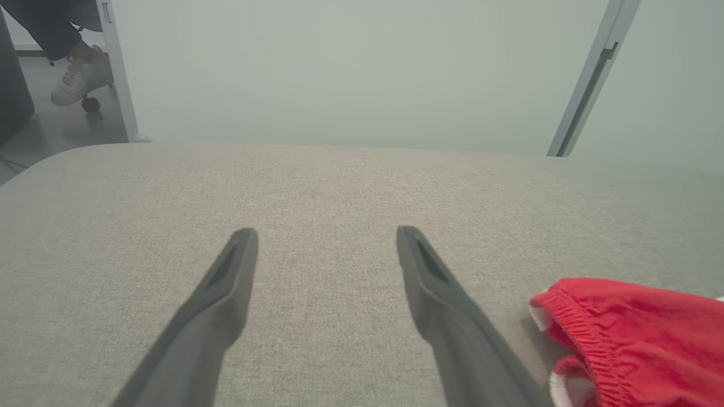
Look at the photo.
What depth would a depth sensor at the camera report for the pale wall at pixel (340, 39)? A rough figure will do. It may not be in the frame, in which case answer 'N/A'.
By my estimate, the pale wall at pixel (340, 39) is 709 millimeters from the camera.
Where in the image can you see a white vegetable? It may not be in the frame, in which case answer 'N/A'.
N/A
